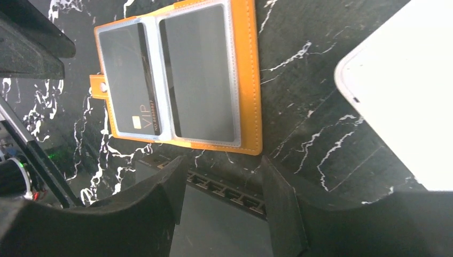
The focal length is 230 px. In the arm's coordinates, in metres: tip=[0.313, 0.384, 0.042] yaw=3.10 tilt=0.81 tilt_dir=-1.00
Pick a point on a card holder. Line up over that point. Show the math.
Card holder: pixel (178, 80)
Going straight down, the gripper lands at: (235, 153)
Error right in the picture ≈ -0.043 m
Error up in the picture ≈ 0.049 m
Picture right, in the arm's axes = (cos(yaw), sin(yaw)) = (cos(3.10), sin(3.10)) = (-0.999, 0.042)
Picture up, in the arm's axes = (-sin(yaw), cos(yaw)) = (-0.042, -0.999)
Move = error right * picture right + error up * picture up = -0.043 * (-0.999, 0.042) + 0.049 * (-0.042, -0.999) = (0.041, -0.051) m
Goal = tip + move = (0.313, 0.384) + (0.041, -0.051) = (0.354, 0.333) m
Distance to move = sqrt(0.041^2 + (-0.051)^2) = 0.065 m
Lined up before moving (within 0.02 m)? 0.065 >= 0.02, so no
